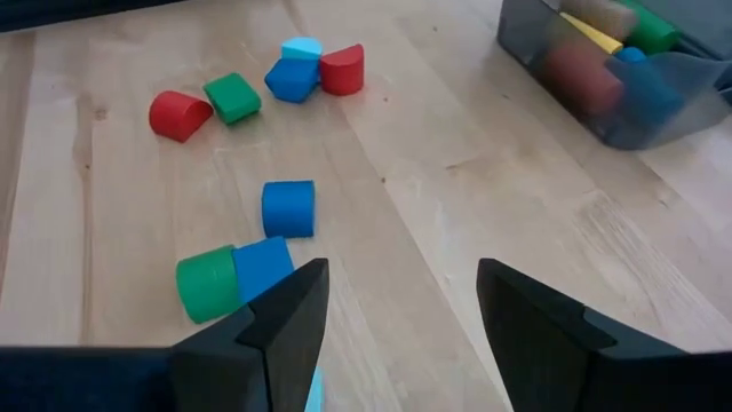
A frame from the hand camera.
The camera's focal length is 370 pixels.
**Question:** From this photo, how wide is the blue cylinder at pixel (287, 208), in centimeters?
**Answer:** 3.2cm

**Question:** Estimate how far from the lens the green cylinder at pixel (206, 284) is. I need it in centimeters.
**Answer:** 19.4cm

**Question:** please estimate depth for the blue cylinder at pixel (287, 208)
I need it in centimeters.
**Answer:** 22.3cm

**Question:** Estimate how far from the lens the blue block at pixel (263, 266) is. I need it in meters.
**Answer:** 0.199m

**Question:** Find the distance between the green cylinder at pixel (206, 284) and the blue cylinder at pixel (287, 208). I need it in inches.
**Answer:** 2.4in

